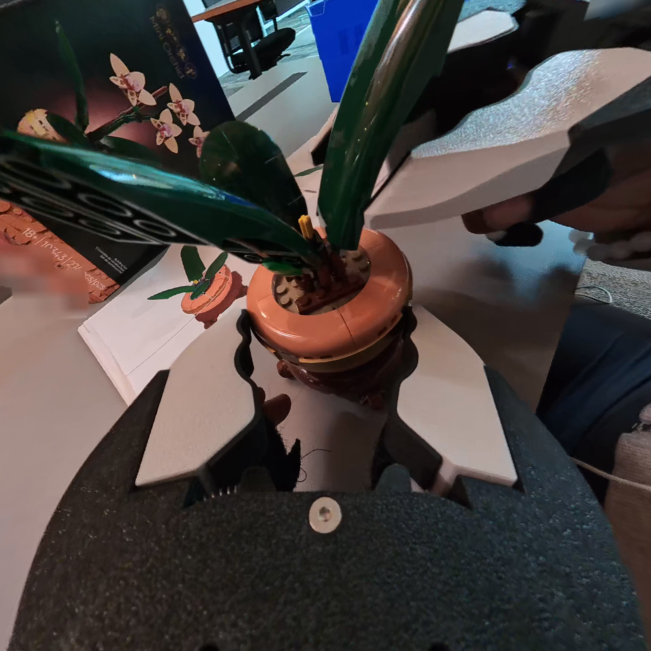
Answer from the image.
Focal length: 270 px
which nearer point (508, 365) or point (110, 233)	point (110, 233)
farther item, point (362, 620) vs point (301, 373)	point (301, 373)
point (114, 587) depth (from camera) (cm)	4.2
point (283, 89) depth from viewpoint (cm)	58.3
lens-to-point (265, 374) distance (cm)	19.2
